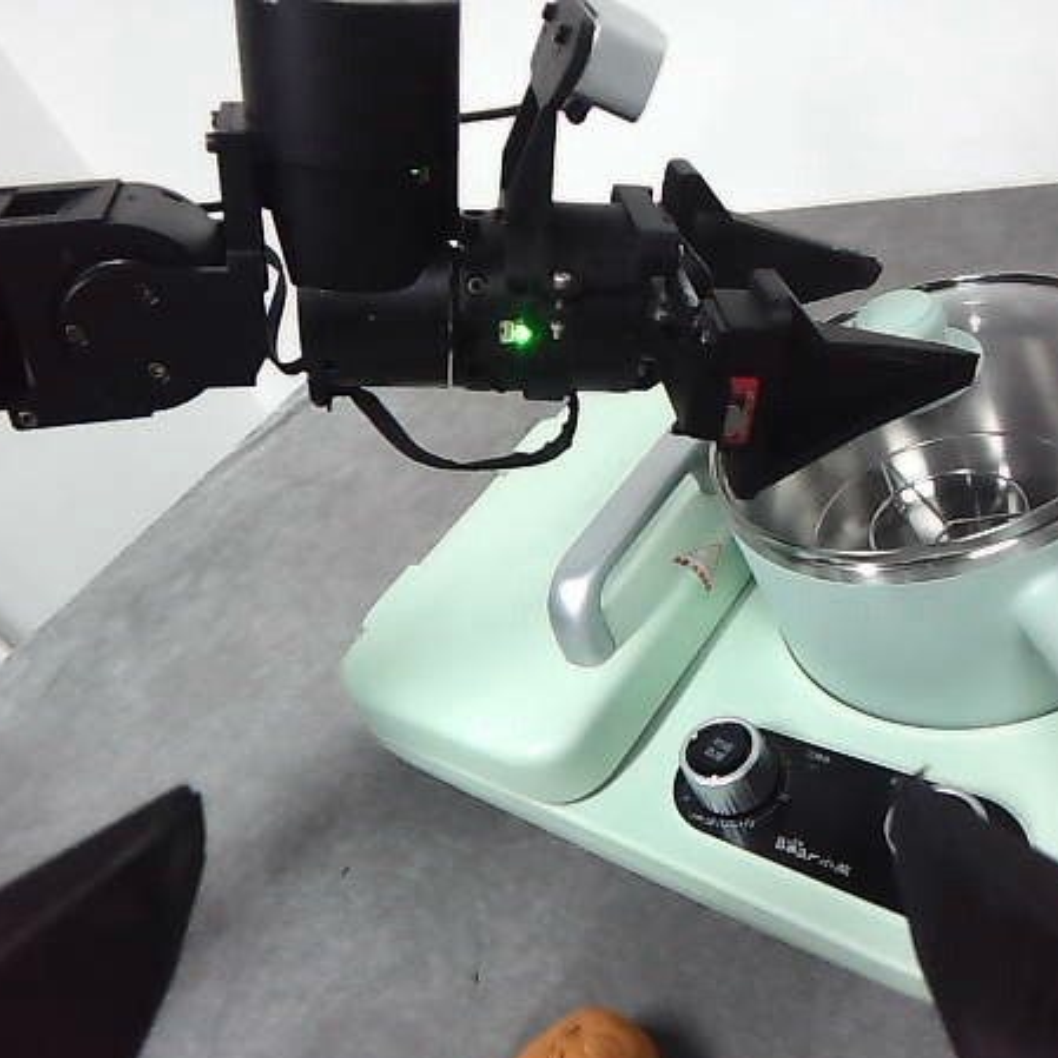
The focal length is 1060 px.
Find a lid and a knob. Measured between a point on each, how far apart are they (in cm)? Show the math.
Lid: pixel (1028, 453), depth ≈ 40.7 cm
Knob: pixel (729, 766), depth ≈ 40.0 cm
Gap in the image plane ≈ 16.5 cm
Depth gap = 40.7 - 40.0 = 0.7 cm
Distance = √(gap in the image plane² + depth gap²) = √(16.5² + 0.7²) = 16.5 cm
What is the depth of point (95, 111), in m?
1.275
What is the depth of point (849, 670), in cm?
39.8
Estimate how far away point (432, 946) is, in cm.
49.5
